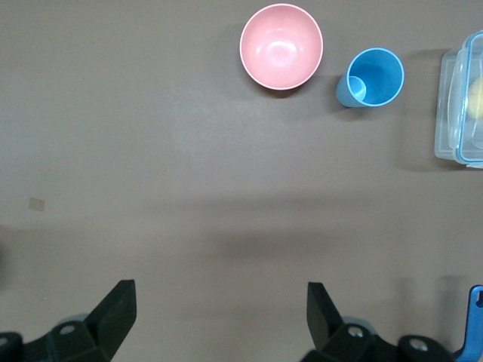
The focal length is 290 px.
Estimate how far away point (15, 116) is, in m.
0.549
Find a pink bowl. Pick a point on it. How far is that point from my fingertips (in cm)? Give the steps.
Where the fingertips would meet: at (224, 288), depth: about 16.4 cm
Pink bowl: at (281, 41), depth: about 50.8 cm
Ahead = object depth - fingertip depth = 50.8 - 16.4 = 34.4 cm
Right of the fingertips: about 7.7 cm
Down from the fingertips: about -30.6 cm
Total distance = sqrt(ahead^2 + right^2 + down^2) = sqrt(34.4^2 + 7.7^2 + (-30.6)^2) = 46.7 cm
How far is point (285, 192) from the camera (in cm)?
55.1
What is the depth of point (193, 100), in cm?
53.7
